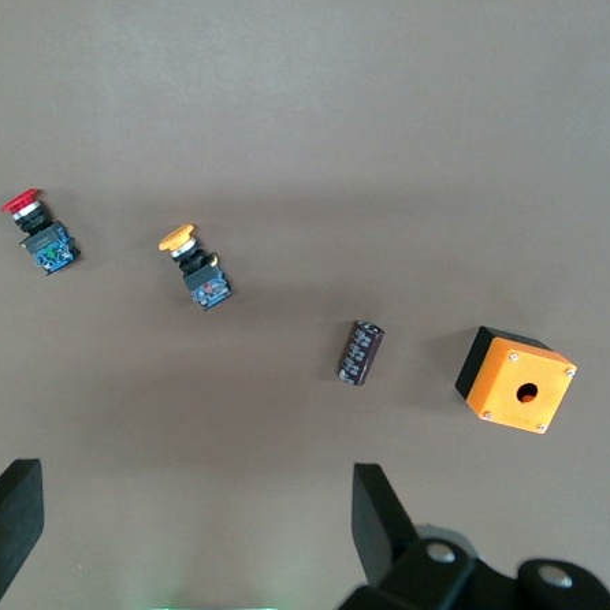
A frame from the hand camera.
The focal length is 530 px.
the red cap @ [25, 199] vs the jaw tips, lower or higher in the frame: higher
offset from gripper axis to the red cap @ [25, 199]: left by 18 cm, up by 10 cm
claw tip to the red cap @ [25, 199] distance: 40 cm
